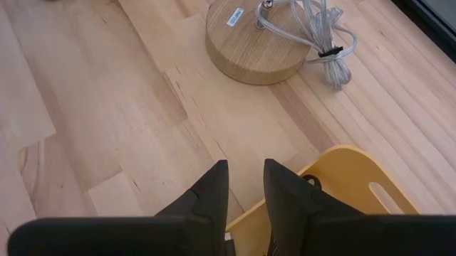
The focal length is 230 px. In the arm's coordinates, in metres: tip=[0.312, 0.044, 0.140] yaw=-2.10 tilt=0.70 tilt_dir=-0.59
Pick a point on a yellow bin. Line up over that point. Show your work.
Yellow bin: at (350, 188)
Where the gripper would land: (228, 192)
Gap right in the image ≈ 0.123 m
Gap up in the image ≈ 0.001 m
Image right, in the arm's axes = (cos(yaw), sin(yaw)) = (cos(-2.10), sin(-2.10)) = (-0.505, -0.863)
Image up, in the arm's axes = (-sin(yaw), cos(yaw)) = (0.863, -0.505)
Move = gap right * image right + gap up * image up = 0.123 * (-0.505, -0.863) + 0.001 * (0.863, -0.505) = (-0.061, -0.107) m
New position = tip + move = (0.312, 0.044) + (-0.061, -0.107) = (0.251, -0.063) m
Distance to move = sqrt((-0.061)^2 + (-0.107)^2) = 0.123 m
Lined up before moving (within 0.02 m)? 0.123 >= 0.02, so no
